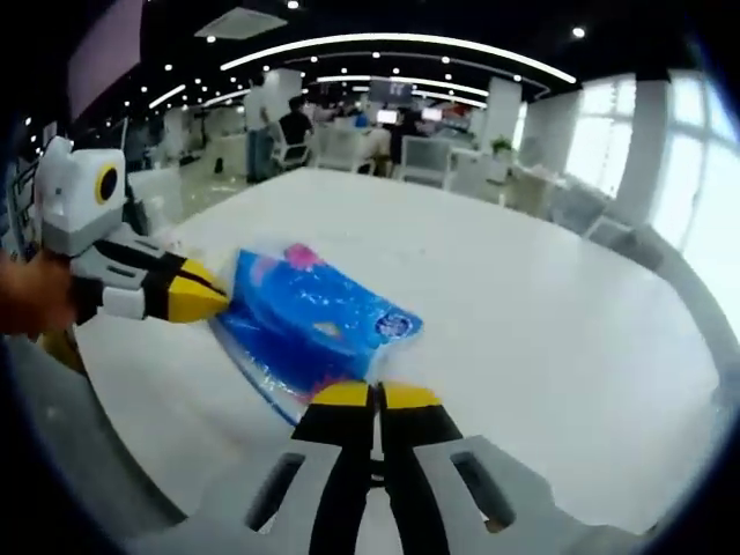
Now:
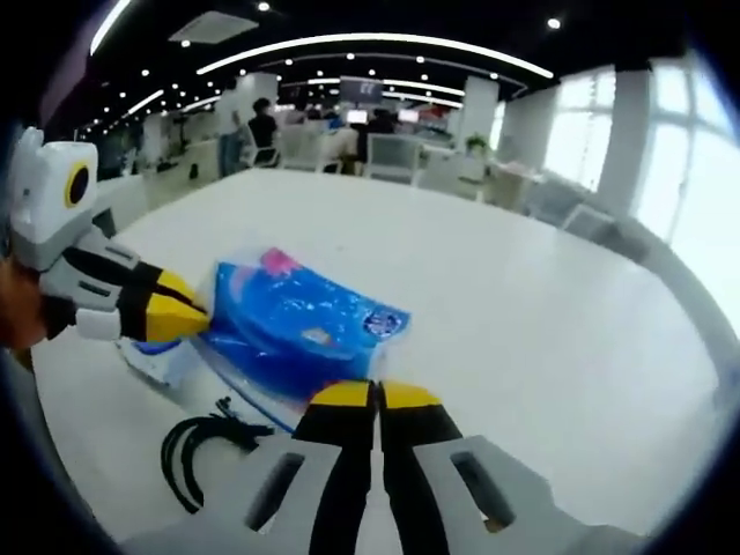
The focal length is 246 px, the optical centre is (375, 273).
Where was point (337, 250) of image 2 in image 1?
[420, 255]
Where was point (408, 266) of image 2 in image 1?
[478, 270]
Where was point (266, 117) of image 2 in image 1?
[301, 115]
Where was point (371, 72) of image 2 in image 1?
[395, 70]
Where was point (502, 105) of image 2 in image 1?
[524, 106]
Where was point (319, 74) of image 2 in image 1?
[343, 71]
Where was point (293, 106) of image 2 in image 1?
[319, 104]
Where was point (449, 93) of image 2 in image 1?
[472, 92]
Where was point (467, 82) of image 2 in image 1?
[491, 83]
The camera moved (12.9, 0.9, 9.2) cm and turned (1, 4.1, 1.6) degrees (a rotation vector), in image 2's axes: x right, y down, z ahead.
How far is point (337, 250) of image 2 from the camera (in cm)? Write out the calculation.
Match in image 1: (420, 255)
Lens distortion: small
With the camera's turn undone = (420, 255) rotated by (-1, -4.1, -1.6) degrees = (402, 258)
Shift in x = 402 - 337 = 65 px
Pixels from centre = 402 - 375 = 27 px
Depth = (focal length · move right - pixels from centre · move ahead) / shift = (246 · 12.9 - 27 · 9.2) / 65 = (3173.4 - 248.4) / 65 = 2925 / 65 = 45.0 cm
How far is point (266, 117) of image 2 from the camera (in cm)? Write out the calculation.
Match in image 1: (301, 115)
Lens distortion: too large to triangulate
Depth by eye ≈ 227.5 cm
